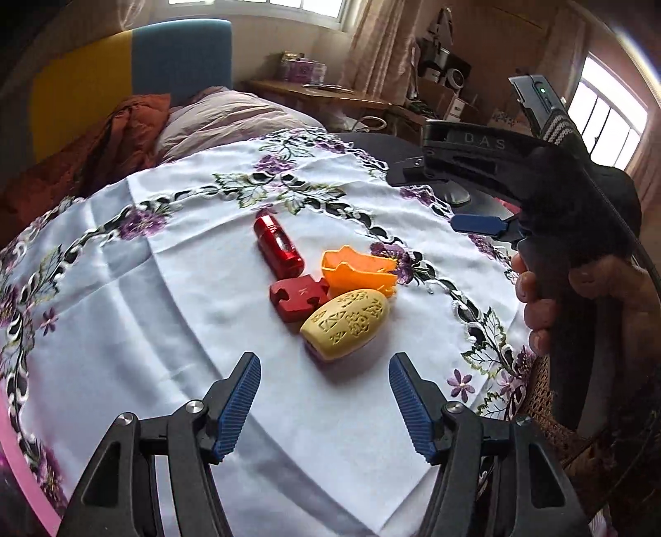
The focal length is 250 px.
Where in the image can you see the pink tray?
[16, 459]

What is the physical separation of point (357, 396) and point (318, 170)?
32.2 cm

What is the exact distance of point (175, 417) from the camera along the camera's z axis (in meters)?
0.065

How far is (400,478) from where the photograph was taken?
12.9cm

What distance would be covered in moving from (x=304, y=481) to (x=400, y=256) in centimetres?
23.1

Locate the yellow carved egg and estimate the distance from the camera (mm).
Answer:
(345,322), 174 mm

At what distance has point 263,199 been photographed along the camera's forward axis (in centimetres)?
28.9

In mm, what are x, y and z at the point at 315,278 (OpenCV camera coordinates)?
(-9, -9, 229)

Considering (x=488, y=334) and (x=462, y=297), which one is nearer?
(x=488, y=334)

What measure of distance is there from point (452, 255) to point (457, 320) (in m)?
0.105

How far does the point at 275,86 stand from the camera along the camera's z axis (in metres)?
0.776

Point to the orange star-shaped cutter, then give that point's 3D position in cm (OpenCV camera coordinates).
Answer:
[357, 271], at (2.7, -1.4, 21.0)

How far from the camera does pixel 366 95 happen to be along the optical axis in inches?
40.29

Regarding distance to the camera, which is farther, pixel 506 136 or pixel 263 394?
pixel 263 394

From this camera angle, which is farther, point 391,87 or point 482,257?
point 391,87

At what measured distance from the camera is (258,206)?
274mm

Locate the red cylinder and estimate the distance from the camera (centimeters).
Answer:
(279, 247), 21.7 centimeters

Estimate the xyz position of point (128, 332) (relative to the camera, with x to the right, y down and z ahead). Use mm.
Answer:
(-153, 34, 153)

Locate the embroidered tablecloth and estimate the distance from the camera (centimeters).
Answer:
[173, 330], 16.6 centimeters

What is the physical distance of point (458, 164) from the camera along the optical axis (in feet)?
0.358

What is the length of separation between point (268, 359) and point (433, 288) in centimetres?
18.0

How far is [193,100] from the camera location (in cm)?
57.6
